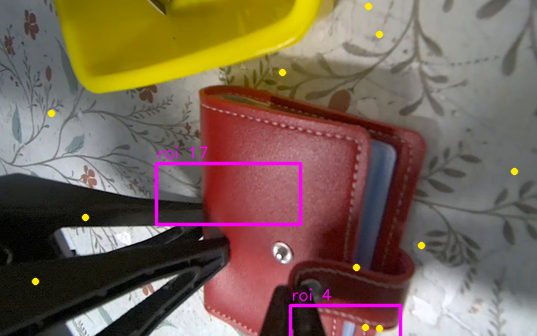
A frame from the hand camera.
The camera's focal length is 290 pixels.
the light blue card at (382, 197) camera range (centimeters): 9
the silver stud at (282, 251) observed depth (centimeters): 11
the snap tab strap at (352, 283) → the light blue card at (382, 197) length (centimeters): 3
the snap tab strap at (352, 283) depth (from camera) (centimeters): 10
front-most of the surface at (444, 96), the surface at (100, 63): surface at (444, 96)
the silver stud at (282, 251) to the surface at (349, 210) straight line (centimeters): 3
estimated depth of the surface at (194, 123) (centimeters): 14
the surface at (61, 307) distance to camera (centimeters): 9
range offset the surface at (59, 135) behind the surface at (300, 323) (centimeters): 13
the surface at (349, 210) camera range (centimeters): 9
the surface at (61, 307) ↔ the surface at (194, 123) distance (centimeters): 8
